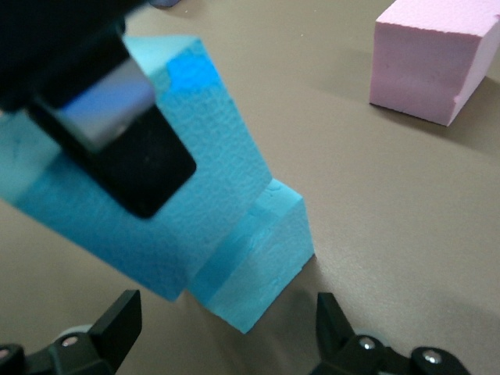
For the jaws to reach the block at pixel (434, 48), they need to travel 4.7 inches to the right, 5.5 inches up and 1.1 inches forward.
